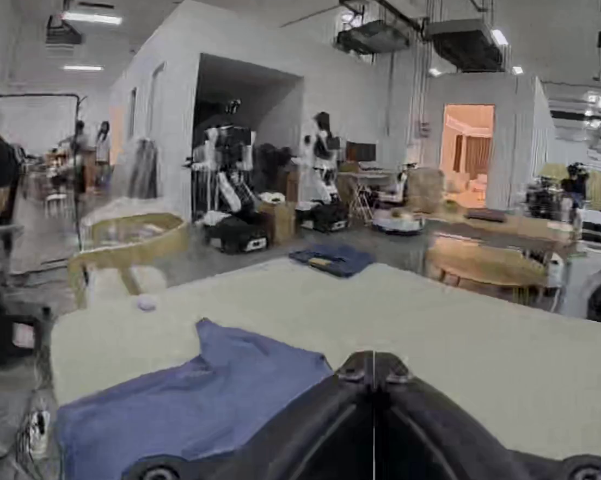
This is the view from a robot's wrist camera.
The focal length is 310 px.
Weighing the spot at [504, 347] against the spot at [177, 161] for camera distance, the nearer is the spot at [504, 347].
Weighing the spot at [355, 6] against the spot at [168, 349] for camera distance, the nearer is the spot at [168, 349].
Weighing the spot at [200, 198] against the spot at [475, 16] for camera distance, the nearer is the spot at [200, 198].
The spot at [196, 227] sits 3.95m from the camera.
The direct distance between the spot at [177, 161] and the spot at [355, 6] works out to 3.89m.
